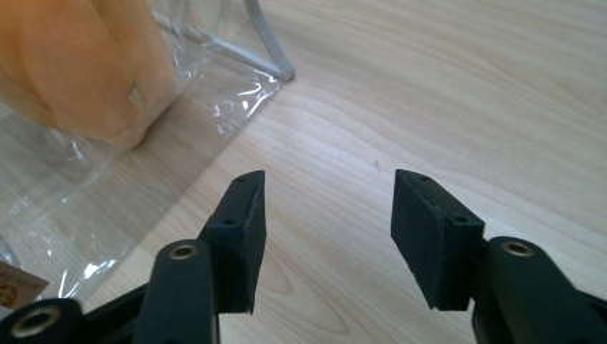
Say the depth of the small brown label at pixel (16, 291). [metres] Return JSON. -> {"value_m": 0.166}
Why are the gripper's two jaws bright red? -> They aren't red; they're black.
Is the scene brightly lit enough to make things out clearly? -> Yes, it's well lit.
Depth estimate for the point at (55, 141), please. [metres] Return JSON. -> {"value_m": 0.262}
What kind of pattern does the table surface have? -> A light wood grain.
What's nearer the camera in this picture, the point at (249, 277) or the point at (88, 109)? Return JSON. -> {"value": "point at (249, 277)"}
